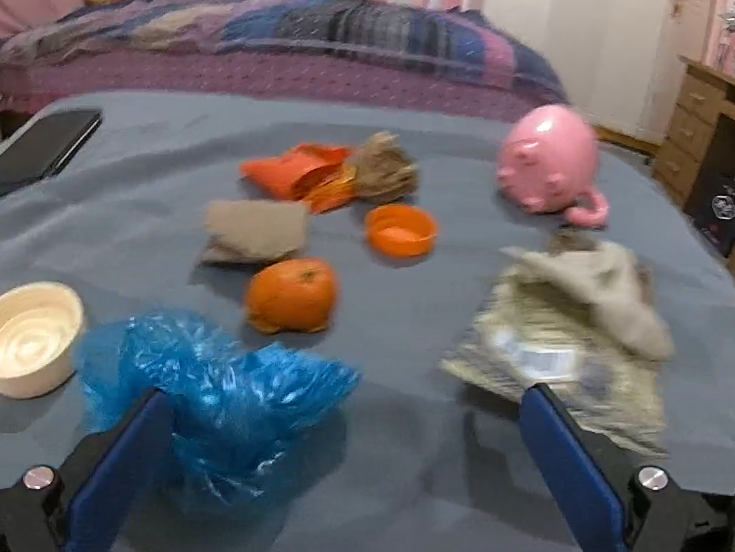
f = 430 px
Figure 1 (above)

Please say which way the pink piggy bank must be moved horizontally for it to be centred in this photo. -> left
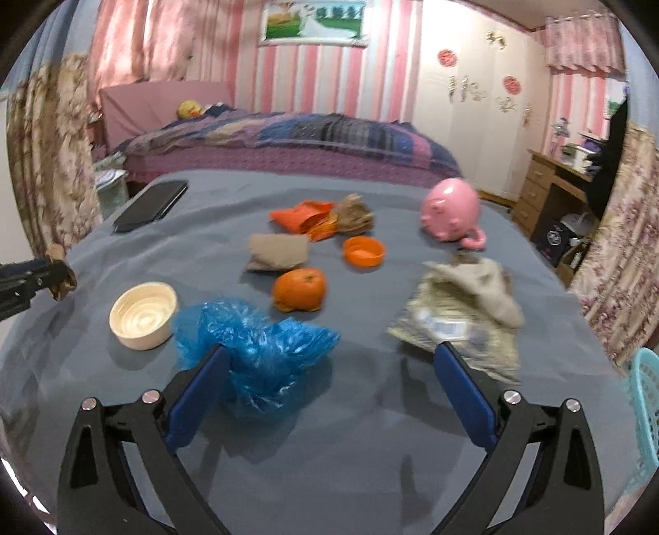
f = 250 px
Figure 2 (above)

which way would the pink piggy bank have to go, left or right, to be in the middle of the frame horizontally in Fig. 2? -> left
